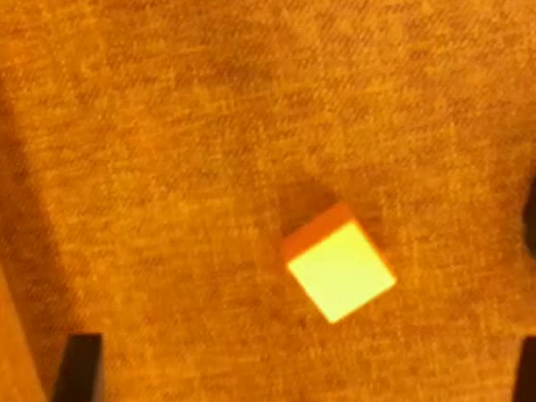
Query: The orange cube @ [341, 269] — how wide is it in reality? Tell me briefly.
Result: Close to 0.026 m.
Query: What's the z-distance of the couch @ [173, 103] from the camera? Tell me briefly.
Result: 0.248 m, roughly.
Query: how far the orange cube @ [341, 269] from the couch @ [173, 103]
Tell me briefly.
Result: Around 0.077 m.
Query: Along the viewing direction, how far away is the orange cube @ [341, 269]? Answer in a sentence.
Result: Its depth is about 0.235 m.
